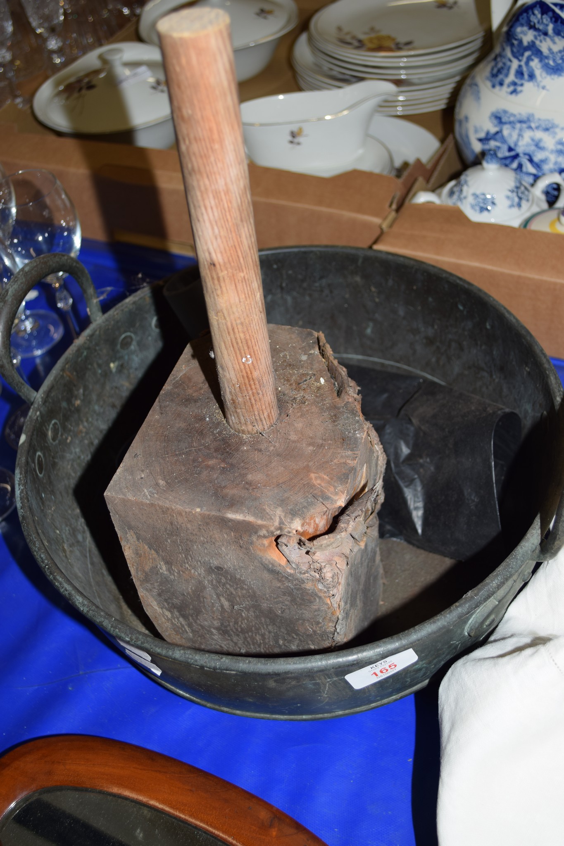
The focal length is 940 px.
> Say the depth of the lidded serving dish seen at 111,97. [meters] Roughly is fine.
Approximately 1.22 meters.
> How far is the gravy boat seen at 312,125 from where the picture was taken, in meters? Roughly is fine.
Close to 1.10 meters.
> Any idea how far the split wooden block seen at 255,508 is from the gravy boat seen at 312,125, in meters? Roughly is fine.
That's roughly 0.59 meters.
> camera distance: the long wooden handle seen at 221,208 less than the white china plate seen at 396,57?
Yes.
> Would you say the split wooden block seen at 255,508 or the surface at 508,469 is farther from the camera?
Farther: the surface at 508,469
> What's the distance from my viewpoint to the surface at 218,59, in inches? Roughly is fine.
Approximately 22 inches.
